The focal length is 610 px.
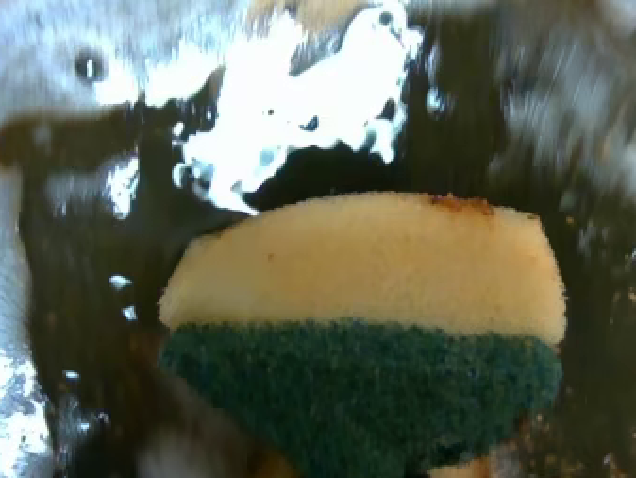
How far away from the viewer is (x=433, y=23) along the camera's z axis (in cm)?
9.5

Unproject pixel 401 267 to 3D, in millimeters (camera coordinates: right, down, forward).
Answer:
(11, 4, 80)

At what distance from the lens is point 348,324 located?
0.078 metres

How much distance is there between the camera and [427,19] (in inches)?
3.72

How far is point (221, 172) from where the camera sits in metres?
0.093

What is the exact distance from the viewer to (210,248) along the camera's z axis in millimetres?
88

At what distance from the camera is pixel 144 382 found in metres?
0.093

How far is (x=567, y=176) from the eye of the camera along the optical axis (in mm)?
95

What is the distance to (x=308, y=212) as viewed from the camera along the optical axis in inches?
3.36

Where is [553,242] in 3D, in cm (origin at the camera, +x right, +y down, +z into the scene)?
(3.8, 0.1, 9.5)

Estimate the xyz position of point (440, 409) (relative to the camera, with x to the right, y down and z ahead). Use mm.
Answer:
(16, 22, 77)

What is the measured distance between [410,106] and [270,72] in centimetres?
2.2

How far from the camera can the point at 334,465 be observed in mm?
78

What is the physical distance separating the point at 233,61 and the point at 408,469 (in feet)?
0.208

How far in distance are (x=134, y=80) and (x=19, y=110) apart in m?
0.017

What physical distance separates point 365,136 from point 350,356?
0.114 ft

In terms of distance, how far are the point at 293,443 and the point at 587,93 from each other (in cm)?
7.0

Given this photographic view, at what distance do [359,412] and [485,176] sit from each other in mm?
42
